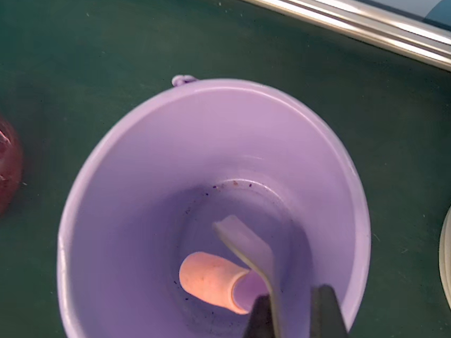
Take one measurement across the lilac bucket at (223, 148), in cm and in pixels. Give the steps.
True size ≈ 21.1 cm
Edge pixels: (60, 308), (362, 190)
Apparent size = √((362 − 60)² + (308 − 190)²) = 324 px
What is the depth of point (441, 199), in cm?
43.8
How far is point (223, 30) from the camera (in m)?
0.533
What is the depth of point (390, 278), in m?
0.401
